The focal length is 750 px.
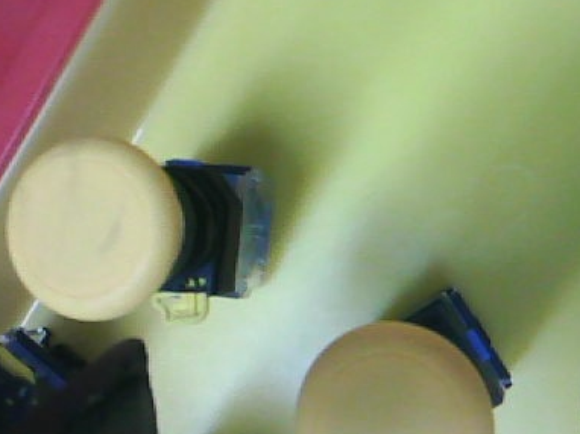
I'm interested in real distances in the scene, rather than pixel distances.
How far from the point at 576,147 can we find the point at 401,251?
0.058 metres

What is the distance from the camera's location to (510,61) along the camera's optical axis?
0.690 feet

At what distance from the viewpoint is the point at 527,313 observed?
8.18 inches

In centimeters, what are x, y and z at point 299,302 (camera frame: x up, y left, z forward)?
(-2.6, -0.3, 22.7)

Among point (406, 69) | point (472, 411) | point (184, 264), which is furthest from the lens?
point (406, 69)

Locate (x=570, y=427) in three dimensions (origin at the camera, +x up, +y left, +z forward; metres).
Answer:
(-0.058, -0.078, 0.205)

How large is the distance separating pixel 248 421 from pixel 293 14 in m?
0.125

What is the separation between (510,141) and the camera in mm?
210

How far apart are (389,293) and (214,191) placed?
0.060m

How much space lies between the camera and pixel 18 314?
0.252m

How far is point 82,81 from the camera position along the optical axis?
0.224 meters

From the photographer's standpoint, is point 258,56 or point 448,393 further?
point 258,56

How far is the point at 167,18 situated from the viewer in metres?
0.233

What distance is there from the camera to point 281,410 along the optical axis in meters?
0.229

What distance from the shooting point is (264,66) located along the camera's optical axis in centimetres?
23.3

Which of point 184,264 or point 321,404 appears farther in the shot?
point 184,264

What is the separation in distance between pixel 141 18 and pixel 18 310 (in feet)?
0.332

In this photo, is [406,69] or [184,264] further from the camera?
[406,69]

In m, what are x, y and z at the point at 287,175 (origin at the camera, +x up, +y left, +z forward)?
(0.013, 0.001, 0.229)

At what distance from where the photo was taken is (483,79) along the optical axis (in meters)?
0.213

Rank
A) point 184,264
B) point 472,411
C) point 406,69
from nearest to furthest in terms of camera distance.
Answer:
point 472,411 < point 184,264 < point 406,69

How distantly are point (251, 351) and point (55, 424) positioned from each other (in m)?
0.143

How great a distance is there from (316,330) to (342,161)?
0.168 feet
